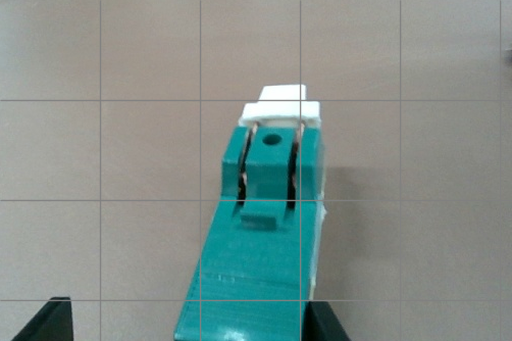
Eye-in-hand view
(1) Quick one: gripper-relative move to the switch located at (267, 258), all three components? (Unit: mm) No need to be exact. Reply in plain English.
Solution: Estimate: 31 mm right, 30 mm up and 11 mm back.
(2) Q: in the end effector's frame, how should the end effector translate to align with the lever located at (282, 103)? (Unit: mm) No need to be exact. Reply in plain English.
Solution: Move 45 mm right and 93 mm up to align with the lever located at (282, 103).
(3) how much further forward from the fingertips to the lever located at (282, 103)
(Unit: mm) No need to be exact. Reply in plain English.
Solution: Around 44 mm to go.
